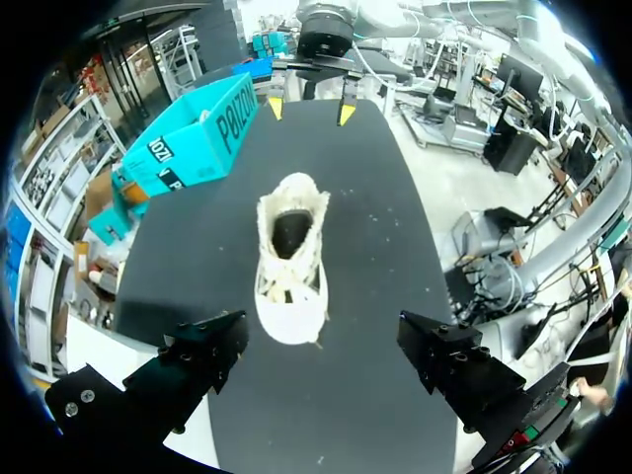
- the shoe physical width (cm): 7.2
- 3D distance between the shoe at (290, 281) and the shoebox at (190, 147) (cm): 36.2
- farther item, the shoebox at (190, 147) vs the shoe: shoebox
